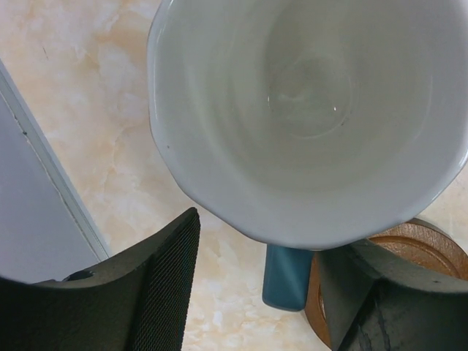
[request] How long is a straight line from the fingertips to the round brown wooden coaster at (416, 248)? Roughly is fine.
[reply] 110 mm.
